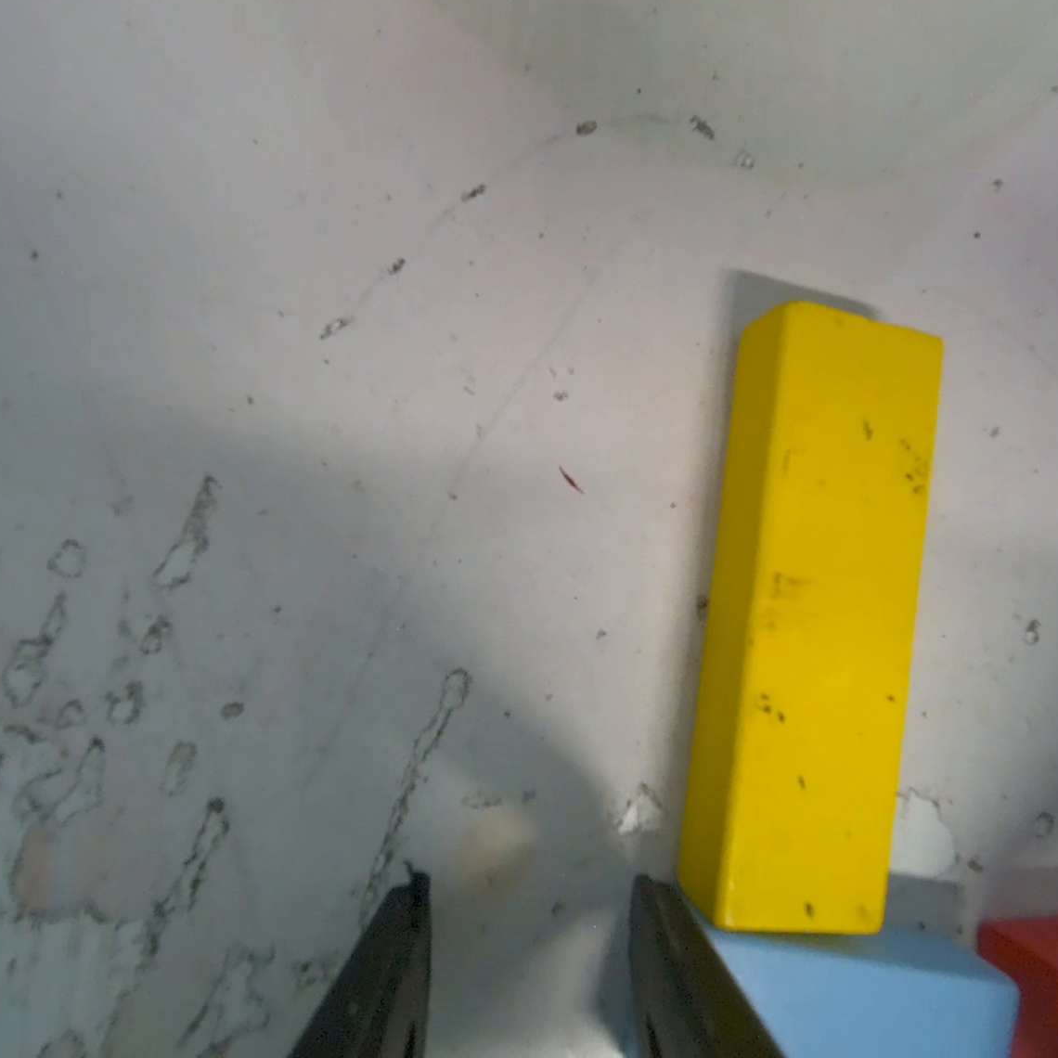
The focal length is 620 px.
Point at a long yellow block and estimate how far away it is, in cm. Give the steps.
Position in the image: (839, 379)
Opposite edges: (709, 609), (912, 632)
Size in the image = √((912 − 709)² + (632 − 609)²) = 204 px
True size ≈ 3.2 cm
Depth = focal length × true size ÷ size in the image = 620 × 3.2 ÷ 204 = 9.7 cm
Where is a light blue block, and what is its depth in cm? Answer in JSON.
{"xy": [895, 994], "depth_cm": 9.7}
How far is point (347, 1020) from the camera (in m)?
0.07
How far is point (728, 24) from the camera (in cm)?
10.7
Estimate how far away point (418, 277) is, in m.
0.10
